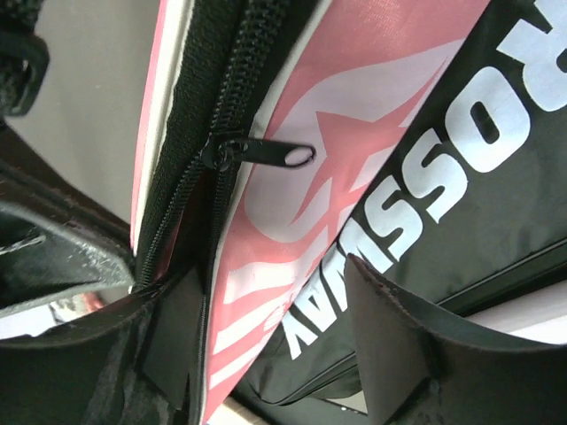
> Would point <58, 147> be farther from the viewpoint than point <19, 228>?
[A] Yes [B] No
A
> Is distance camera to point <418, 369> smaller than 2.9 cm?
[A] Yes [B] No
B
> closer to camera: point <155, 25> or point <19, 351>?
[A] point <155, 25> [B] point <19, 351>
B
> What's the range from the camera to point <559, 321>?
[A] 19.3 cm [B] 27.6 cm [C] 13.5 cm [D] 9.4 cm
A
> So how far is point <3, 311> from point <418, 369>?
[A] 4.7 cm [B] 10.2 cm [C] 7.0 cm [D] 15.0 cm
D
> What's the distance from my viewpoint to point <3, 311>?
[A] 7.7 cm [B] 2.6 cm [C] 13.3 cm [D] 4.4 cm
C
